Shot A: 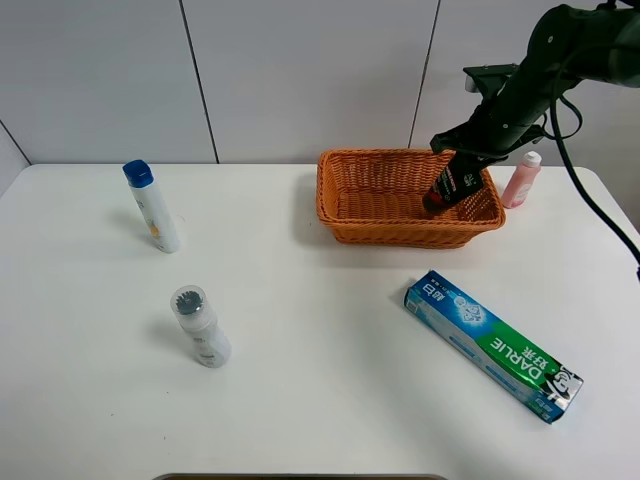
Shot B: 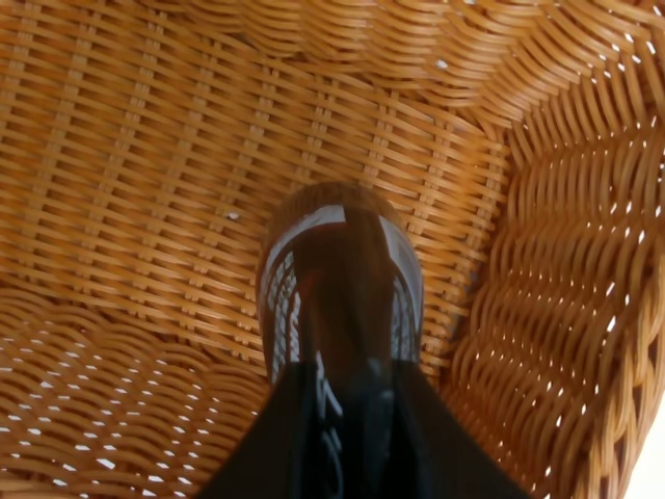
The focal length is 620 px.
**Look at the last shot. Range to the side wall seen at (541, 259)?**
About 198 mm.

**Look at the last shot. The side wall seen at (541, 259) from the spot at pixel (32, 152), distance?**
About 186 mm.

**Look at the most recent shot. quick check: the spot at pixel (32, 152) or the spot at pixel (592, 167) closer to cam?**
The spot at pixel (592, 167).

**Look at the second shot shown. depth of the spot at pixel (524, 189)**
About 219 mm.

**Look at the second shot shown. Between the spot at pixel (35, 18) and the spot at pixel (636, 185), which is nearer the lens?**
The spot at pixel (636, 185).

